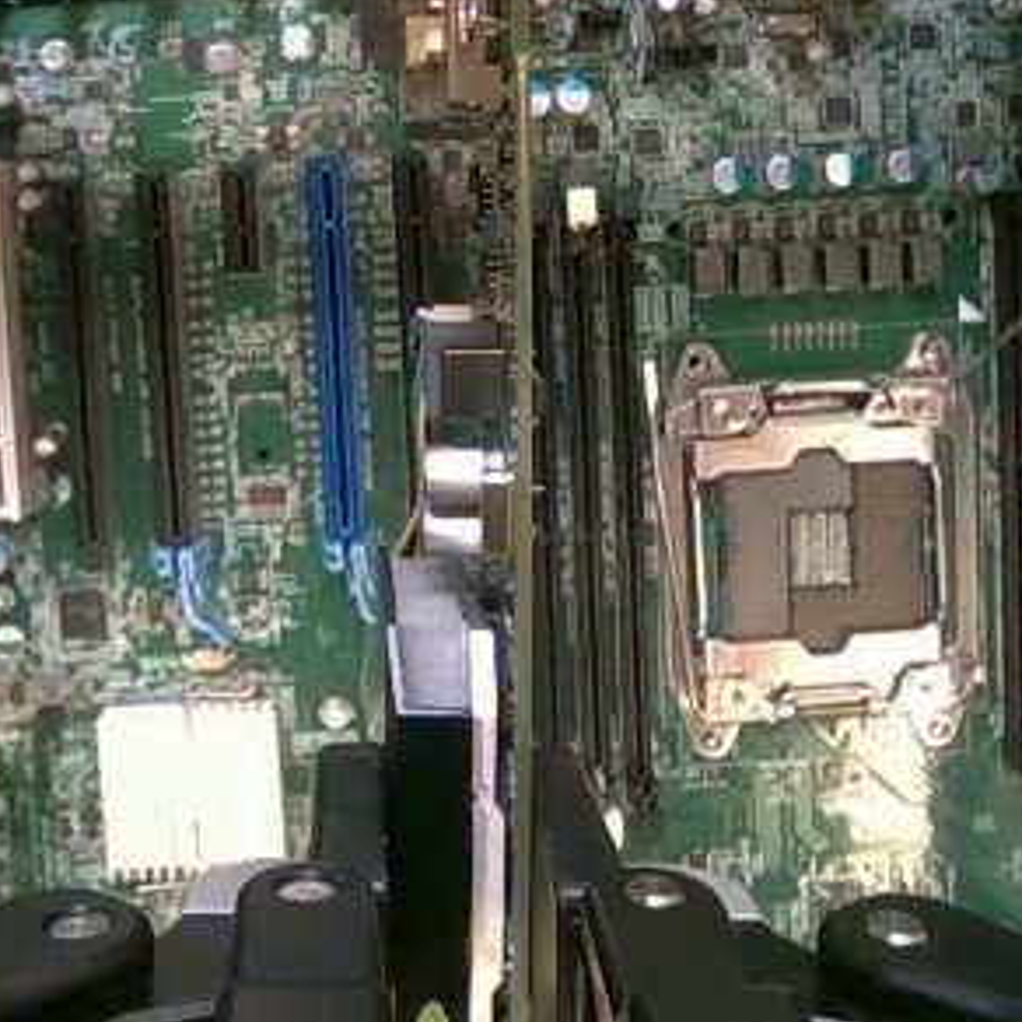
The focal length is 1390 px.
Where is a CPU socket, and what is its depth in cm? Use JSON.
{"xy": [820, 498], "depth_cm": 33.4}
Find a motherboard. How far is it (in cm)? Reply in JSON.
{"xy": [852, 334], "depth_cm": 33.3}
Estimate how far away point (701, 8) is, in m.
0.325
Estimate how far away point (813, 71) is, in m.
0.328
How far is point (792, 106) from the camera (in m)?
0.329
